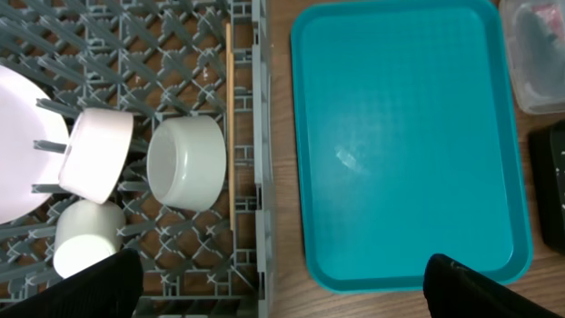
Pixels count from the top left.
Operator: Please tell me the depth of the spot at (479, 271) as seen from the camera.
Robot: 40cm.
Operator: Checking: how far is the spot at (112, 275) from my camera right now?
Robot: 8cm.
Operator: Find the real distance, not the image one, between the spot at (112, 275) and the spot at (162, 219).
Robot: 36cm.
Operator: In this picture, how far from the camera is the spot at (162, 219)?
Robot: 41cm.
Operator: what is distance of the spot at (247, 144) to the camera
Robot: 42cm.
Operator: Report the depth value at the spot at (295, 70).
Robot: 43cm.
